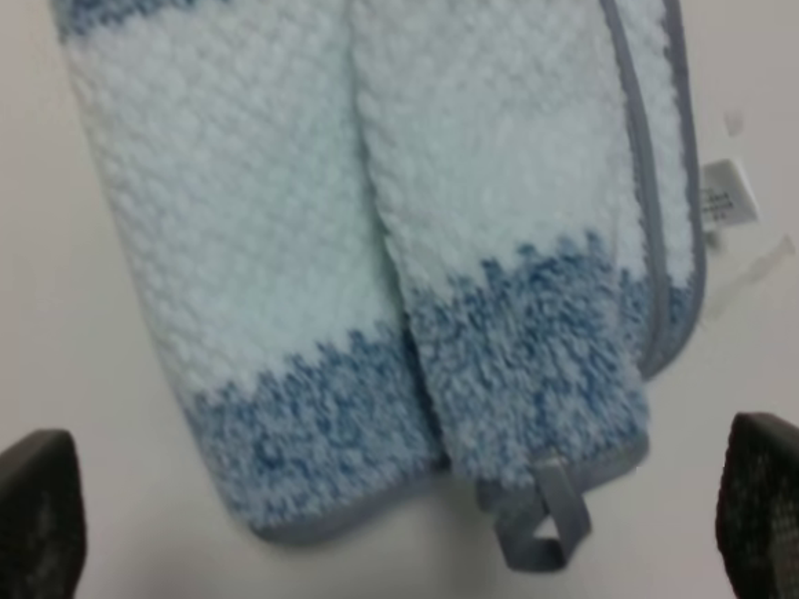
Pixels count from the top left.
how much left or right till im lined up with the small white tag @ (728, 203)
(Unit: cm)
About 10.7 cm right, I think.
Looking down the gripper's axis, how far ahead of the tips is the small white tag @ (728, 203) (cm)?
Estimated 14.0 cm.
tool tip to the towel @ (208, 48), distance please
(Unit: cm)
Approximately 11.9 cm.
